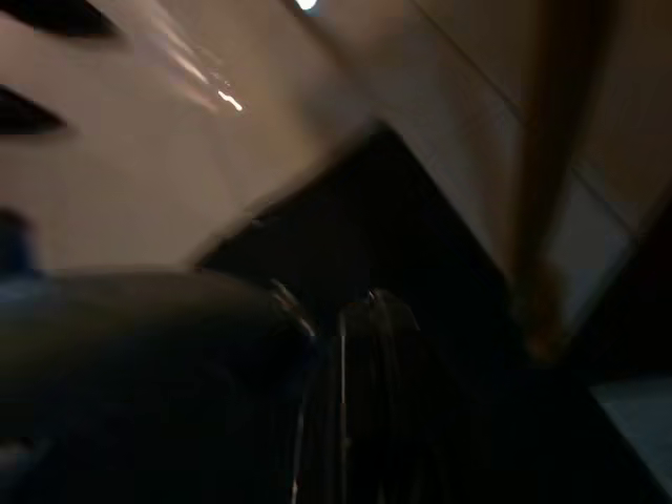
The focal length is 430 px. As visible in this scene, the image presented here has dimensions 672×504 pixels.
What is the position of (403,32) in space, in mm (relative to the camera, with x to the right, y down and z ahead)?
(159, -483, 946)

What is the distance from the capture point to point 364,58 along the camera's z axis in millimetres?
957

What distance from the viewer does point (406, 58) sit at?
918 mm

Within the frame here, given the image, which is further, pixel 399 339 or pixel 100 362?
pixel 100 362

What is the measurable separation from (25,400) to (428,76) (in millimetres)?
909

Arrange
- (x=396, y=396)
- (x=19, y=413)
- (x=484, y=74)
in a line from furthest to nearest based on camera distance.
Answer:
(x=484, y=74), (x=19, y=413), (x=396, y=396)

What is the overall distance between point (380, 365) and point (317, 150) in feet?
2.839

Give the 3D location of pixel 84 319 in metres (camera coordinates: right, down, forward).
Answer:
(-0.089, 0.027, 0.147)

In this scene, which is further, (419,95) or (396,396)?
(419,95)

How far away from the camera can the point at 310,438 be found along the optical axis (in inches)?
2.70

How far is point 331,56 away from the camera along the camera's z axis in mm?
1000

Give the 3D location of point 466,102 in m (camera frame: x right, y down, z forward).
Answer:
(0.268, -0.286, 0.838)

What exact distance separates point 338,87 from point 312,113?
0.280 feet

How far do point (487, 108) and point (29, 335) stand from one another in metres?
0.847

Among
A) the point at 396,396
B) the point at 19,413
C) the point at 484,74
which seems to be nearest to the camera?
the point at 396,396

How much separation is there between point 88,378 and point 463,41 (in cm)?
95.9

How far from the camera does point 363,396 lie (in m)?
0.070

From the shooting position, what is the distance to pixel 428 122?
84.9cm

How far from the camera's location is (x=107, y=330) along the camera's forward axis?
150 millimetres

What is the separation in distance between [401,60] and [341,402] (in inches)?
38.08

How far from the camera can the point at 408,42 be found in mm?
932

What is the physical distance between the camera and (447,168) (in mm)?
796

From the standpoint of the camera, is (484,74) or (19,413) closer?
(19,413)
